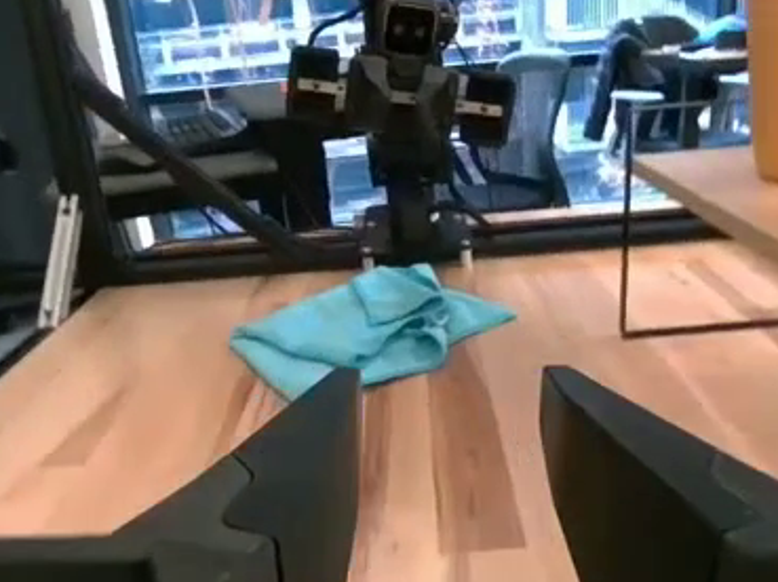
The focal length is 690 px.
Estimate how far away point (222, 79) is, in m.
3.566
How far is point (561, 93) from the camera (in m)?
2.984
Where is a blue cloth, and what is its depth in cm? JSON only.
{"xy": [378, 325], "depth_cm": 58.7}
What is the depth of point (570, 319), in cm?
60.3
